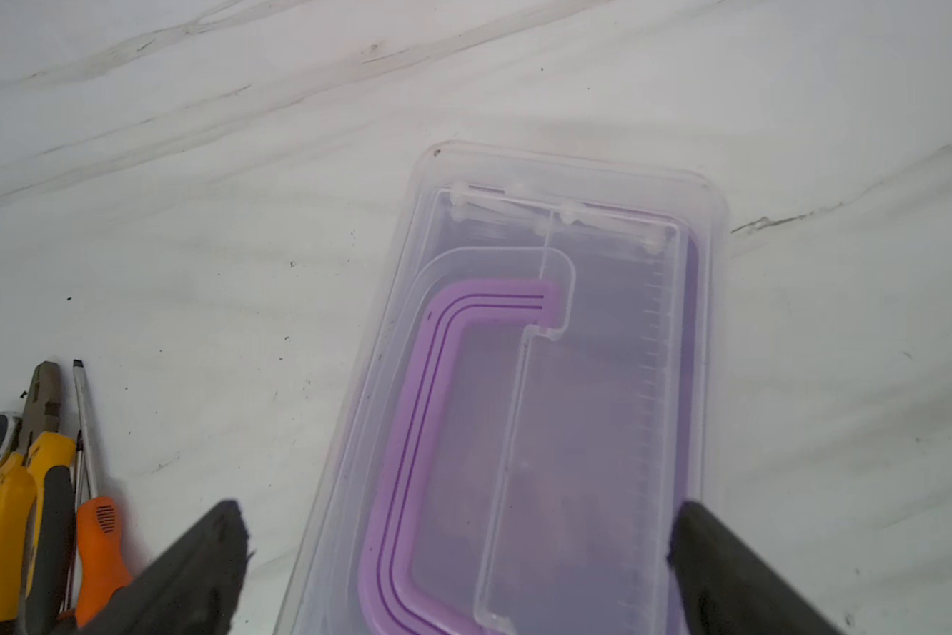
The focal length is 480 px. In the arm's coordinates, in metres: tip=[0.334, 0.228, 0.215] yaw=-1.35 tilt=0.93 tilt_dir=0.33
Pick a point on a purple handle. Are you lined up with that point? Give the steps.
Purple handle: at (417, 448)
Spot straight below the gripper: (501, 518)
Gap right in the image ≈ -0.049 m
Gap up in the image ≈ 0.037 m
Image right, in the arm's axes = (cos(yaw), sin(yaw)) = (cos(-1.35), sin(-1.35)) = (0.219, -0.976)
Image up, in the arm's axes = (-sin(yaw), cos(yaw)) = (0.976, 0.219)
Move = gap right × image right + gap up × image up = -0.049 × (0.219, -0.976) + 0.037 × (0.976, 0.219) = (0.025, 0.056) m
Goal = tip + move = (0.334, 0.228) + (0.025, 0.056) = (0.359, 0.284) m
Length of the move = √(0.025² + 0.056²) = 0.061 m
Lined up (within 0.02 m)? 0.061 ≥ 0.02, so no
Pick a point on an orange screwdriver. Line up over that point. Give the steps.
Orange screwdriver: at (99, 550)
Spot straight below the gripper: (501, 518)
Gap right in the image ≈ -0.231 m
Gap up in the image ≈ -0.013 m
Image right, in the arm's axes = (cos(yaw), sin(yaw)) = (cos(-1.35), sin(-1.35)) = (0.219, -0.976)
Image up, in the arm's axes = (-sin(yaw), cos(yaw)) = (0.976, 0.219)
Move = gap right × image right + gap up × image up = -0.231 × (0.219, -0.976) + (-0.013) × (0.976, 0.219) = (-0.063, 0.223) m
Goal = tip + move = (0.334, 0.228) + (-0.063, 0.223) = (0.271, 0.451) m
Length of the move = √((-0.063)² + 0.223²) = 0.232 m
Lined up to begin with (within 0.02 m)? 0.232 ≥ 0.02, so no
